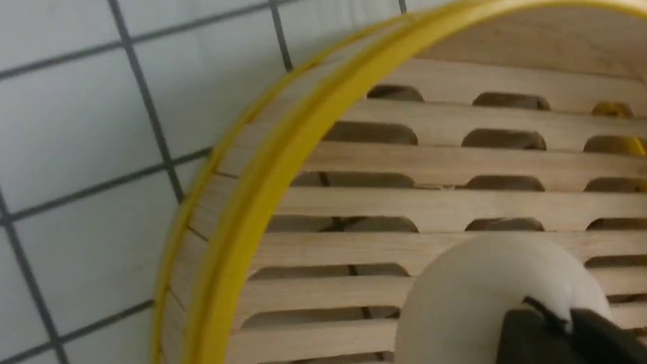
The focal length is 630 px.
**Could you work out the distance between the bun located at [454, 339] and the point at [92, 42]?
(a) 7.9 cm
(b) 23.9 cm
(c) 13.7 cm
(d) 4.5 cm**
(c)

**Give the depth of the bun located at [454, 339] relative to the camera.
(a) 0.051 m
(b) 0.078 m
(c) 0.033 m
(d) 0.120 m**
(d)

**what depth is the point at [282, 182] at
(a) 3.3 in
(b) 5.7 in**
(b)

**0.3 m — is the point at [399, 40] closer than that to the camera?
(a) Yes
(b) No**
(a)

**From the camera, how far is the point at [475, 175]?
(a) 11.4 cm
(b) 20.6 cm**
(b)

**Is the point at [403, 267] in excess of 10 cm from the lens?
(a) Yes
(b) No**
(a)

